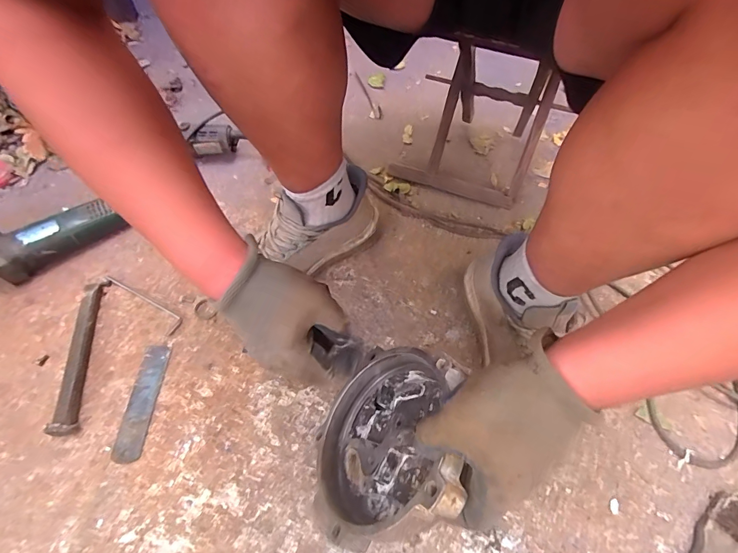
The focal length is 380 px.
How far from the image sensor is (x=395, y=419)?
0.399 m

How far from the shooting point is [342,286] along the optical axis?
0.637 m

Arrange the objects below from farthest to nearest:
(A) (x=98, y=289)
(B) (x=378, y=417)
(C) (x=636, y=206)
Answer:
(A) (x=98, y=289) → (B) (x=378, y=417) → (C) (x=636, y=206)

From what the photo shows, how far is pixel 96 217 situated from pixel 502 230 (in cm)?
72.7

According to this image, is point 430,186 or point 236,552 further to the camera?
point 430,186

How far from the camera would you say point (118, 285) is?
63.5 cm

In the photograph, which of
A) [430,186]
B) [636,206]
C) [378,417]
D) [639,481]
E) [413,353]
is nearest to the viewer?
[636,206]

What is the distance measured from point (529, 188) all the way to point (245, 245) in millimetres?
642

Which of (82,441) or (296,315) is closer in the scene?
(296,315)

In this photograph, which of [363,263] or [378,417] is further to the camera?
[363,263]

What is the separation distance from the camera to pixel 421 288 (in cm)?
63.5

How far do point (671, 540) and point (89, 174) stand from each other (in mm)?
716

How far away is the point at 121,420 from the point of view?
1.698ft

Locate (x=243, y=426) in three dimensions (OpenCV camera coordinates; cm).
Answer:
(-17.1, 20.4, 51.6)

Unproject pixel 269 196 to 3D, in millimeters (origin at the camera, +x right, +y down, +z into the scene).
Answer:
(-195, -157, 745)

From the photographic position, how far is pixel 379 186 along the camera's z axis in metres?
0.755

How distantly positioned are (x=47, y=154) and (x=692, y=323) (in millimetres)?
1112

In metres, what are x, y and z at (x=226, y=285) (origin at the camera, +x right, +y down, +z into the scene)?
(-0.119, 0.007, 0.316)

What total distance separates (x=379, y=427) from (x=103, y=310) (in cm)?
48.7

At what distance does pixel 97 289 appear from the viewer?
24.21 inches

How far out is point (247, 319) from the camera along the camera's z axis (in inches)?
12.51

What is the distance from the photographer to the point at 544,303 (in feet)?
1.465

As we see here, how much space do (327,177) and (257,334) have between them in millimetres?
256
